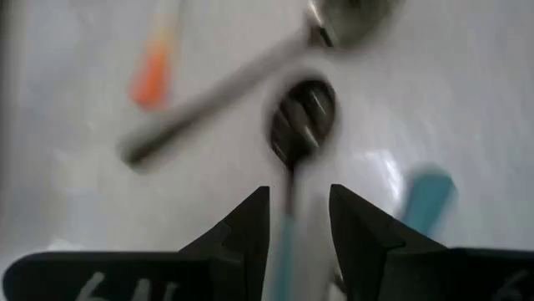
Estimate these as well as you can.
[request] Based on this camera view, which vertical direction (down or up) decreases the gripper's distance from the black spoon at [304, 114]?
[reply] up
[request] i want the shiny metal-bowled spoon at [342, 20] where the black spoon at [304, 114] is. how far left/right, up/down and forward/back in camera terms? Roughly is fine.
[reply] 1 inch left, 2 inches down, 0 inches back
